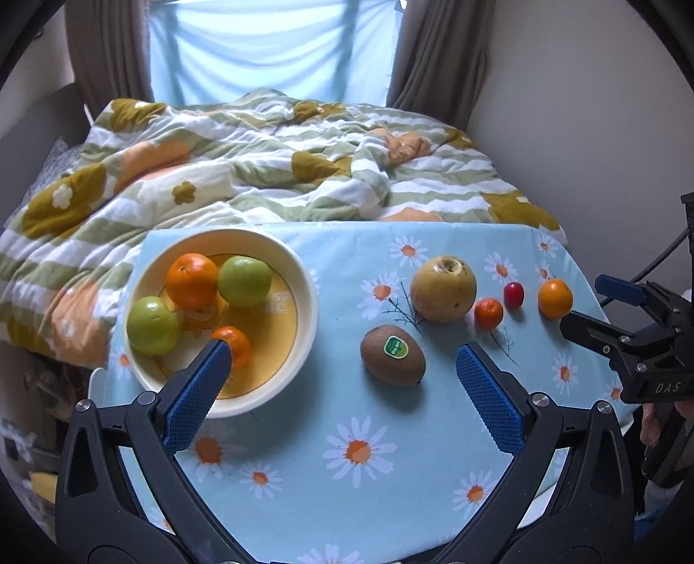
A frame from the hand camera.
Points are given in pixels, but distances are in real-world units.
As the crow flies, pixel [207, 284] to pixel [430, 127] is 111.7 centimetres.
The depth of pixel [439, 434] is 20.3 centimetres.
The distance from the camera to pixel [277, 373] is 21.5 centimetres.
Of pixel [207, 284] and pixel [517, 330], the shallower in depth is pixel [207, 284].
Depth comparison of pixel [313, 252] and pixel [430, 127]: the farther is pixel [430, 127].
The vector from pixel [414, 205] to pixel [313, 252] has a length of 43.3 centimetres.
